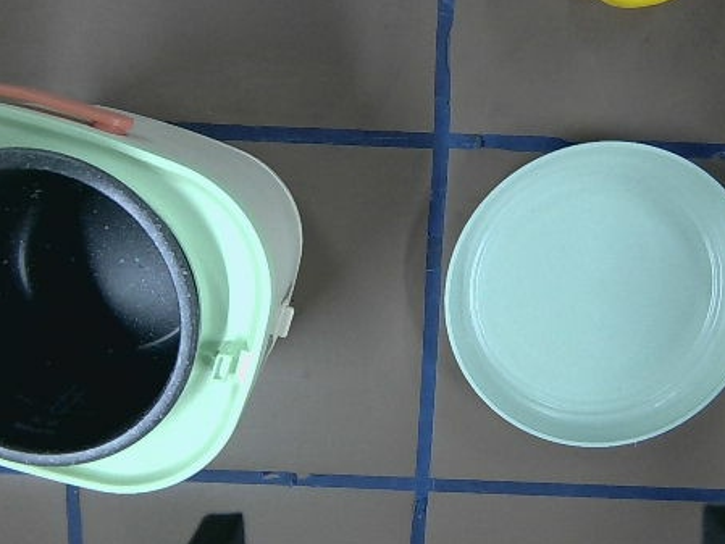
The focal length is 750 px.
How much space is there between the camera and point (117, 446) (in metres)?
0.333

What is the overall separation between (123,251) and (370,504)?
0.246 m

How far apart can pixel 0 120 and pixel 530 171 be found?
11.18 inches

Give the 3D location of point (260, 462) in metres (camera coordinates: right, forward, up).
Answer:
(-0.070, 0.532, -0.133)

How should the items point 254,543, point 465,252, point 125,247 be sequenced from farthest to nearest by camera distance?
1. point 254,543
2. point 465,252
3. point 125,247

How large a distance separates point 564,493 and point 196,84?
0.370m

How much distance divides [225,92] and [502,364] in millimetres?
249

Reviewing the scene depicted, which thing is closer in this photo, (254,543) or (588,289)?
(588,289)

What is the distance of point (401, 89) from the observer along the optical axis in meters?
0.465

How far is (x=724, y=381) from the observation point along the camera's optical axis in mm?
471

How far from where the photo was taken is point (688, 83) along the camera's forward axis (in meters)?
0.449

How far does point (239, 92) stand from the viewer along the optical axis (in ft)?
1.553

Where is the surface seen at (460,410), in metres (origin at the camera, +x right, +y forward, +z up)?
(0.068, 0.512, -0.095)

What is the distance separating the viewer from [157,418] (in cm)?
32.9

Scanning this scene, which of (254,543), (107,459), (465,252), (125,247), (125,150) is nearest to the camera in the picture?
(125,150)

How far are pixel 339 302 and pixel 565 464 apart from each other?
0.194m

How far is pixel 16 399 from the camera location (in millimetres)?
370

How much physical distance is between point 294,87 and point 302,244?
10.1 cm

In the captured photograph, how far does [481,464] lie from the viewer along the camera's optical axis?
1.705 feet

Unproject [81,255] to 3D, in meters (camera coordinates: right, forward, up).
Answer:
(-0.160, 0.439, 0.009)

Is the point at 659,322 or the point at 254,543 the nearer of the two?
the point at 659,322

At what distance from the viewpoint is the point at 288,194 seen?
1.456 feet

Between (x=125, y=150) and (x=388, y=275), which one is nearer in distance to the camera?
(x=125, y=150)
